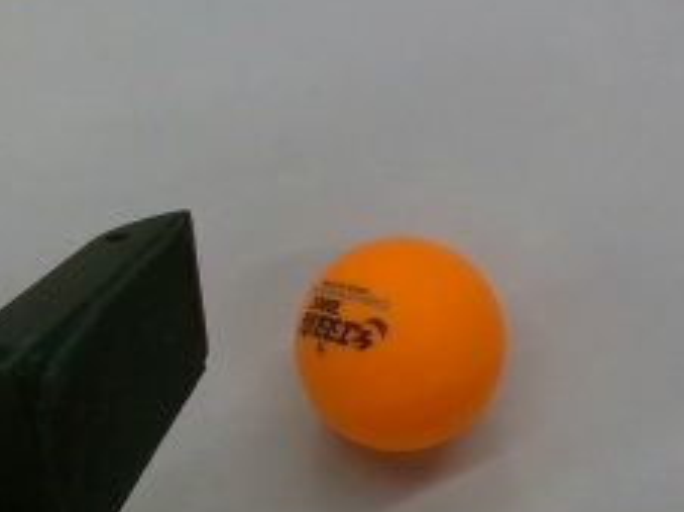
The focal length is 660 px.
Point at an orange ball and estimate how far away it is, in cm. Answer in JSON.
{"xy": [401, 340], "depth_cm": 10.9}
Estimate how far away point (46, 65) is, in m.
0.184
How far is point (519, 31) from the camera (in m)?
0.211
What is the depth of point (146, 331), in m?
0.079
